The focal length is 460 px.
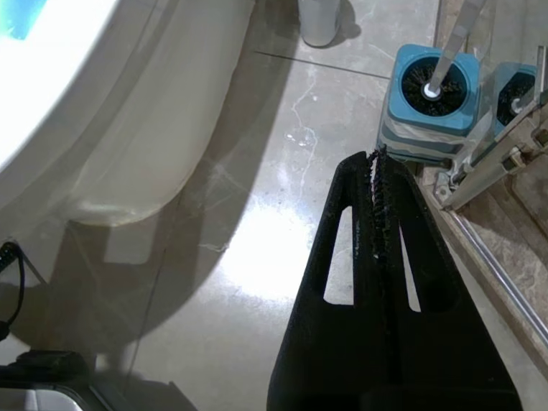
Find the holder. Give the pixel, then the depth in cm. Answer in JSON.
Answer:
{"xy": [435, 100], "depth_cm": 52.6}

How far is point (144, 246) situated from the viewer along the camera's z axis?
69.6 cm

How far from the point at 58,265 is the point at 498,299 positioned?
0.622 metres

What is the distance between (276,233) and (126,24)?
0.403 metres

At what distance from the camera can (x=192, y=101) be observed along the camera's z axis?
63.5cm

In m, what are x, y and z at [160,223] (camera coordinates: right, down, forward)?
(-0.163, 0.026, 0.701)

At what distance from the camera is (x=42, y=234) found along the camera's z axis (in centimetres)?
71.2

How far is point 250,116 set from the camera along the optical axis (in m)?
0.722

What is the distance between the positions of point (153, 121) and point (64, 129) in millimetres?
247

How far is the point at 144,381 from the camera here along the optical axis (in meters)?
0.655

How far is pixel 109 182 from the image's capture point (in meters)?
0.569

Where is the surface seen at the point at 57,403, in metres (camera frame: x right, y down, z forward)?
(-0.181, 0.166, 0.414)

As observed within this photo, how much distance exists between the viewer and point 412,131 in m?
0.538

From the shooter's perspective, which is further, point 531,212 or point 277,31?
point 277,31

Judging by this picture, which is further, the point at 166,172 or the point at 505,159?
the point at 166,172

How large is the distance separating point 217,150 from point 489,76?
40.0 cm

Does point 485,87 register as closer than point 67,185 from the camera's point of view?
No

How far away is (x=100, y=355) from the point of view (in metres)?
0.669
